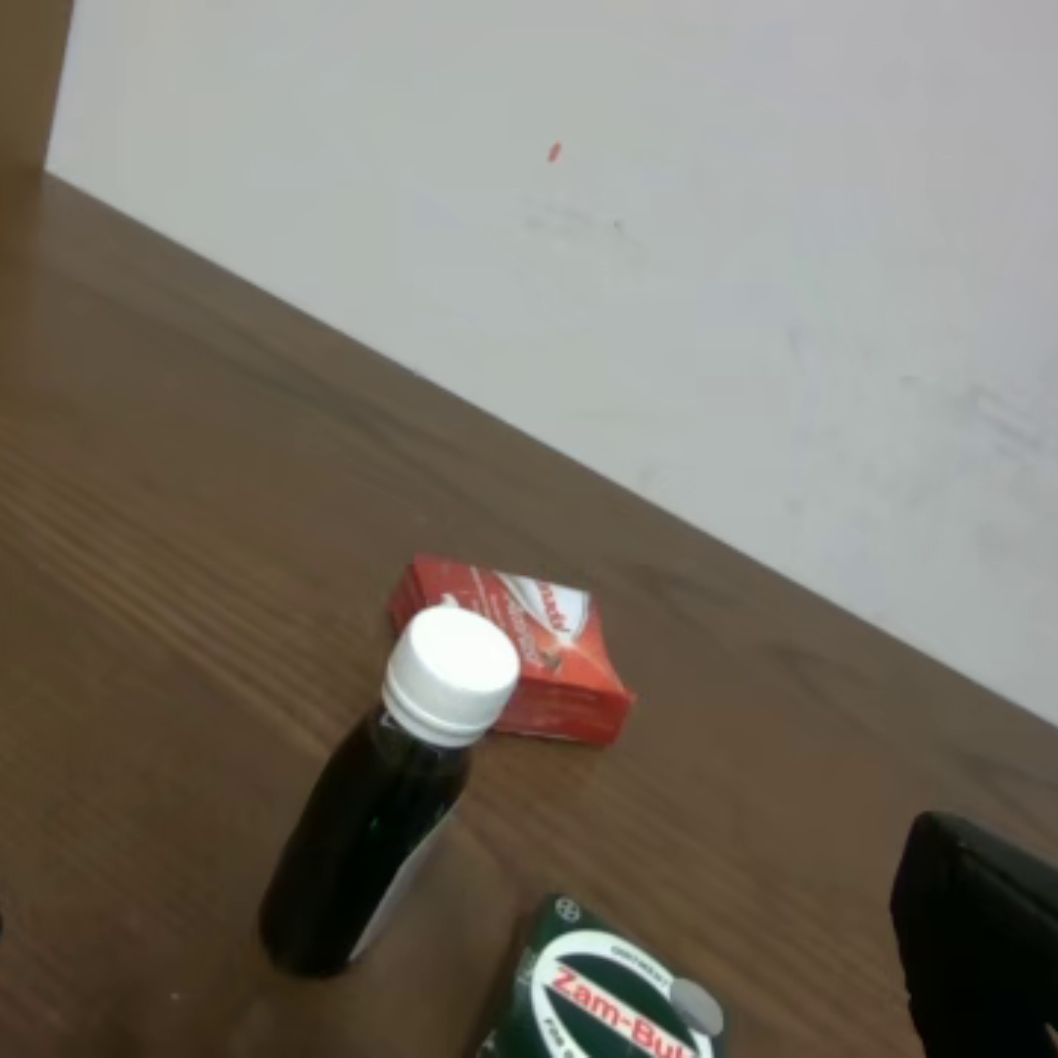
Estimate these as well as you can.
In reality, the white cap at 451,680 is 0.029 m wide.
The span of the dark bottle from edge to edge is 0.032 m.
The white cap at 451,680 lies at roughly 0.217 m from the camera.
